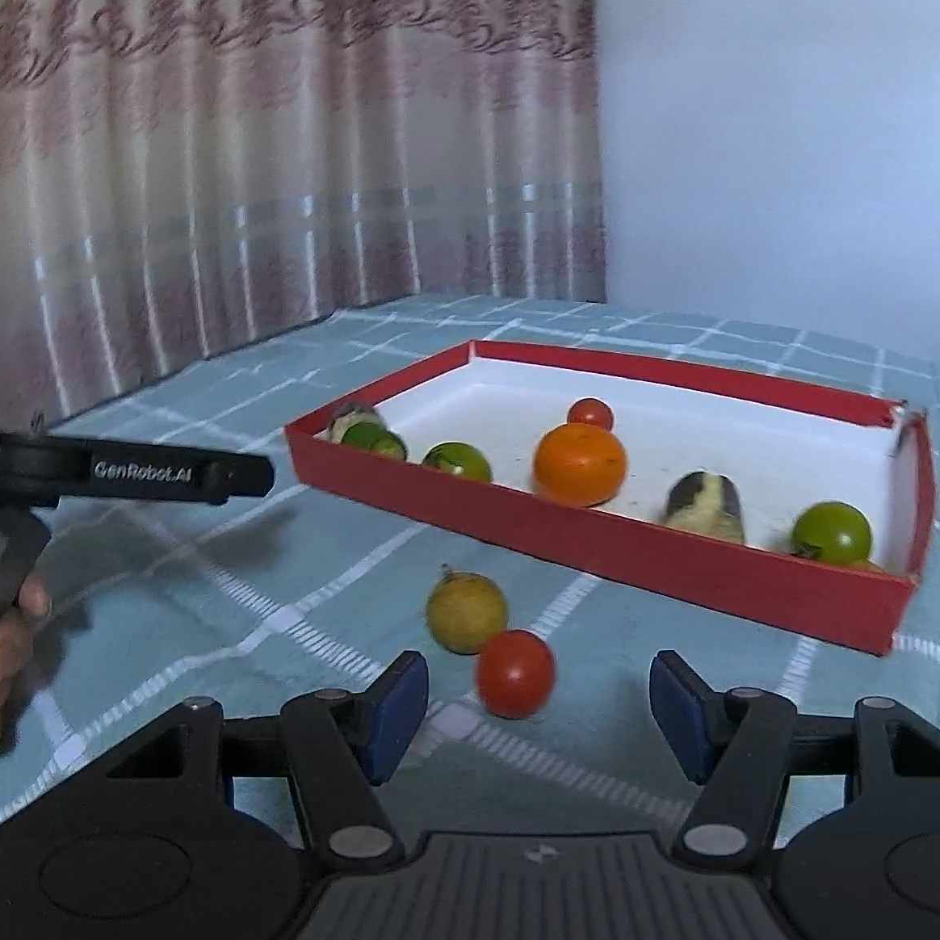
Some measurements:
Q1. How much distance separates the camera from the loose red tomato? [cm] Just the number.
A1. 17.6

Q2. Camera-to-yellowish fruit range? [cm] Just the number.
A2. 20.0

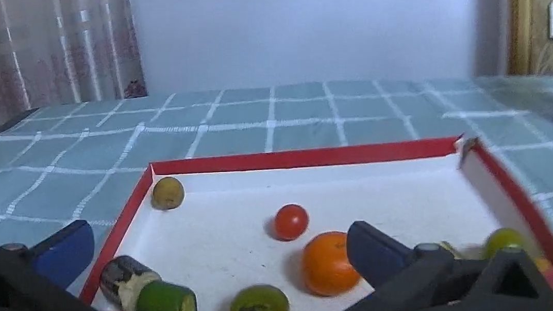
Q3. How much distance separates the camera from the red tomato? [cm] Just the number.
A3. 27.9

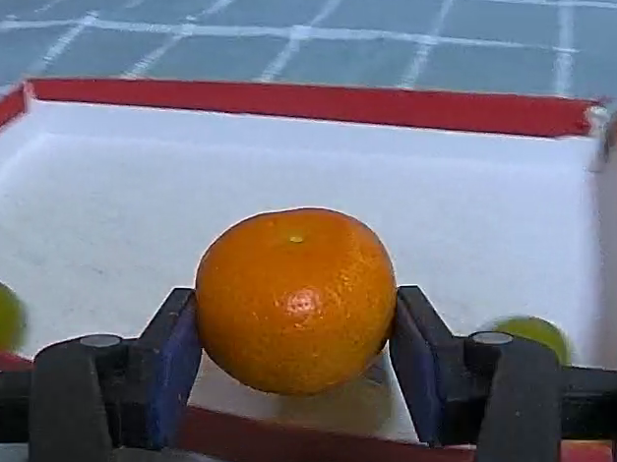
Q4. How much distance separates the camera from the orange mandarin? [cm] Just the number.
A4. 12.2

